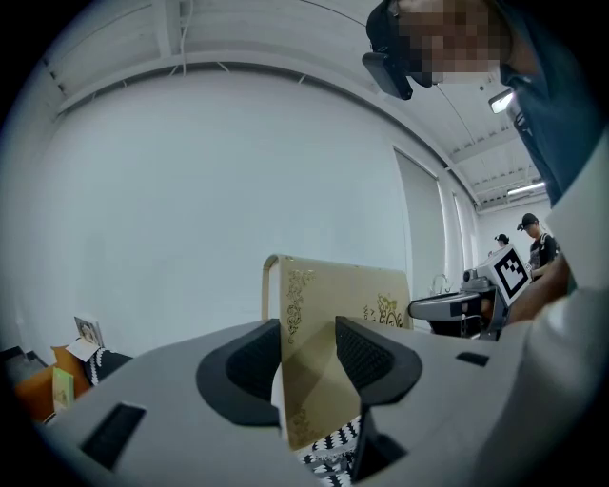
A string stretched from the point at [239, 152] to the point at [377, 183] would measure 91.5cm.
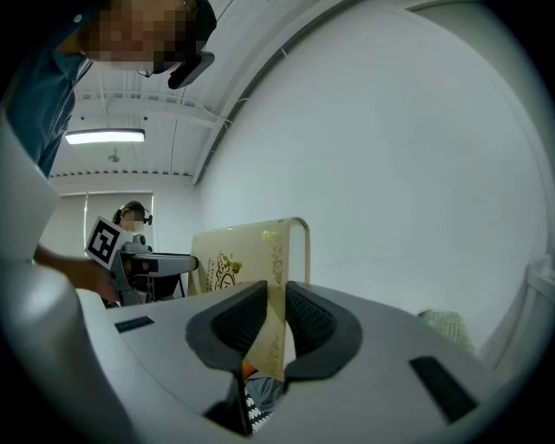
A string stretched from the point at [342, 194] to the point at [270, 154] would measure 61.3cm.
